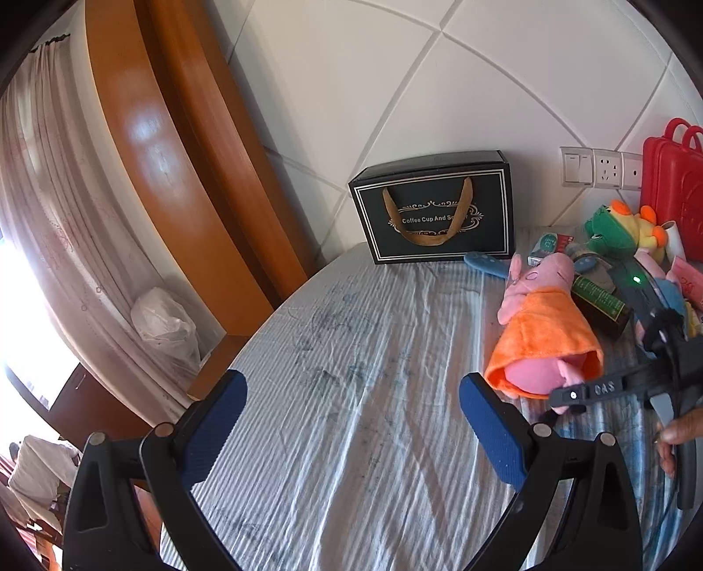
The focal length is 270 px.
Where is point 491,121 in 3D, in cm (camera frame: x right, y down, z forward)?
(26.1, -32.7, 37.4)

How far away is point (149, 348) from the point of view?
3.069ft

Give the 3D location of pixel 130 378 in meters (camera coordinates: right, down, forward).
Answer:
(-0.978, 0.362, 0.864)

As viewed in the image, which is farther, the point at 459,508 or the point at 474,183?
the point at 474,183

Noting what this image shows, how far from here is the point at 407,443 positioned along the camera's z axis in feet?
0.84

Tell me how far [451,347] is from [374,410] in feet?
0.42

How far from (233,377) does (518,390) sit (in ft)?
0.87

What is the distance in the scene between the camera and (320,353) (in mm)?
407

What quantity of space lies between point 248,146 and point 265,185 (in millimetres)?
94

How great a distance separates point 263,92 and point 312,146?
18.2 centimetres

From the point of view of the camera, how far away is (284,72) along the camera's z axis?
410mm

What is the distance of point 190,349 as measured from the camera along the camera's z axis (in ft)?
3.36

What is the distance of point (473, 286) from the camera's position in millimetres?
404

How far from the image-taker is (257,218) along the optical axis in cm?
56.2

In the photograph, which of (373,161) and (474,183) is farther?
(373,161)

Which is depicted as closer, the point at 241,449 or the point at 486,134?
the point at 241,449

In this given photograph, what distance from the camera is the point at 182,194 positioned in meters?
0.52
